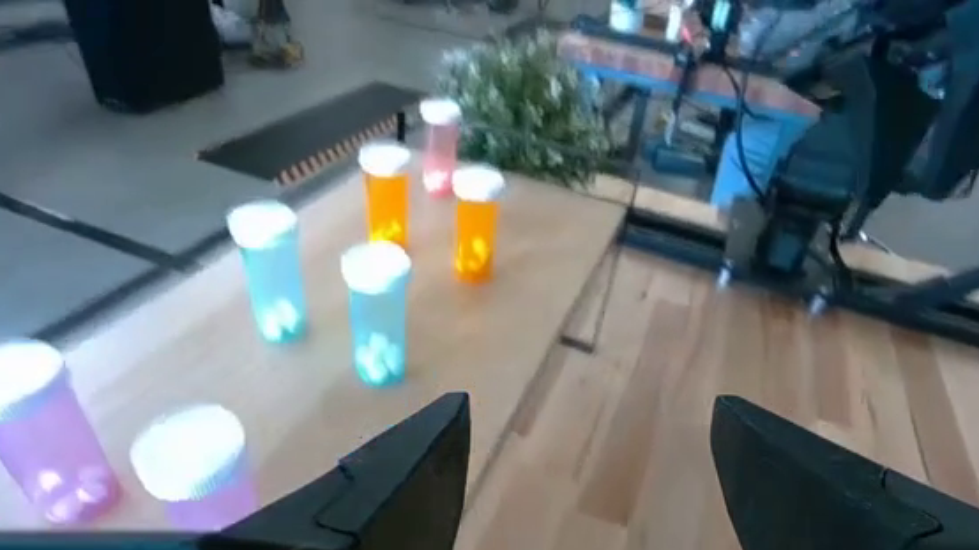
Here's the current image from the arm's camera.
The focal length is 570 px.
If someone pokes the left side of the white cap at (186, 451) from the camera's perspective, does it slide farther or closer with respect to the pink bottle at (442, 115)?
closer
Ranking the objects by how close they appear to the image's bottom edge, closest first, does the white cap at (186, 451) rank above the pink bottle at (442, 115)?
yes
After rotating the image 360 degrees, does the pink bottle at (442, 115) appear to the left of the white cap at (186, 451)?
no
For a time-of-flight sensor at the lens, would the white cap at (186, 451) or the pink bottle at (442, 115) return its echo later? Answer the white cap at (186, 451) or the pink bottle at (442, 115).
the pink bottle
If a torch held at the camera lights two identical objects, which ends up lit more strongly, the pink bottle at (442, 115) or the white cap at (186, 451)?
the white cap
